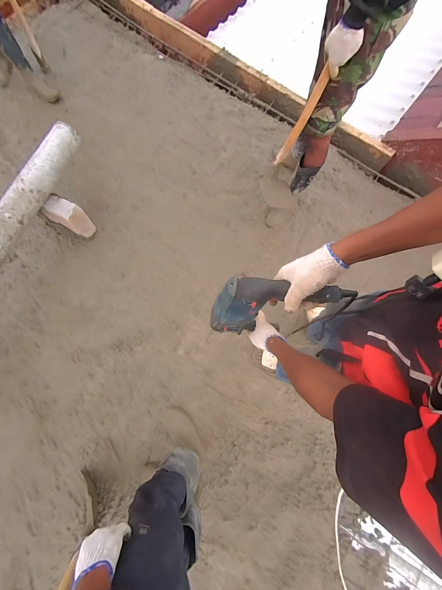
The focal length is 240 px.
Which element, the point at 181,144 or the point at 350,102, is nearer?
the point at 350,102

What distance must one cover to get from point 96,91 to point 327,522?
2.876 meters

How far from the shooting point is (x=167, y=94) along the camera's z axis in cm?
176.7

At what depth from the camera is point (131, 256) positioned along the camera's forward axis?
143.9cm

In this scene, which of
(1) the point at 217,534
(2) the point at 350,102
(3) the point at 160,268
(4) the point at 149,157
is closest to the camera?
(2) the point at 350,102

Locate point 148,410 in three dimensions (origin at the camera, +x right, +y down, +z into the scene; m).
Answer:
(-0.363, 0.577, 1.214)

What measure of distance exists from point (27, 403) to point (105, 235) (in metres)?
0.950

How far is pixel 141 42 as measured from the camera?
178.4 cm

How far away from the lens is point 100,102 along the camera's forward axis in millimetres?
1713

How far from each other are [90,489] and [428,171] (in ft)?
8.200

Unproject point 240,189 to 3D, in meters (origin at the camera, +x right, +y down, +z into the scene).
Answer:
(0.129, -0.683, 1.567)

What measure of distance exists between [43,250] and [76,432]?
971 mm

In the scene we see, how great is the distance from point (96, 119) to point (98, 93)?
0.887ft

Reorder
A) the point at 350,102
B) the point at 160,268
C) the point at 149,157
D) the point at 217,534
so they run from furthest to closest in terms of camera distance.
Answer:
the point at 149,157
the point at 160,268
the point at 217,534
the point at 350,102

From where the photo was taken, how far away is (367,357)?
395mm

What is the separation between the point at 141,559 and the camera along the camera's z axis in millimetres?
501

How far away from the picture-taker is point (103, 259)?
1386 millimetres

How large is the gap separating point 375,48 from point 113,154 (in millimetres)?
1421

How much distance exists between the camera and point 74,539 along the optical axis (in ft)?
3.406

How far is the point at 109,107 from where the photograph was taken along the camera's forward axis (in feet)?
5.582

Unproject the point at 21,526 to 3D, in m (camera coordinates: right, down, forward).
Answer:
(-0.862, 1.002, 1.050)

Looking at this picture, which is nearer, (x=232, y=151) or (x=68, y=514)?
(x=68, y=514)

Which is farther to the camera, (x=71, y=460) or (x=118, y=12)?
(x=118, y=12)
